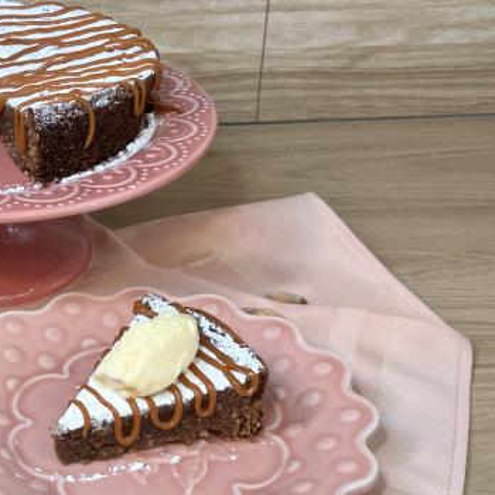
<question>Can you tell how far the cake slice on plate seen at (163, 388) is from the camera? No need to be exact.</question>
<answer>90 cm</answer>
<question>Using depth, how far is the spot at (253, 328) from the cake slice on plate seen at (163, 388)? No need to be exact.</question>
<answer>9 cm</answer>
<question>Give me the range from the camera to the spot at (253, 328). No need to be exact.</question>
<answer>96 cm</answer>
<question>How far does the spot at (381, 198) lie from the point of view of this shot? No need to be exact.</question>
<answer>116 cm</answer>
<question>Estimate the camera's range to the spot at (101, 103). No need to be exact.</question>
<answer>101 cm</answer>
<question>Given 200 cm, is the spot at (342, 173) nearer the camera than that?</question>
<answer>yes</answer>
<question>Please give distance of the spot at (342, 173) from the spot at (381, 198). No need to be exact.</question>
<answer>5 cm</answer>
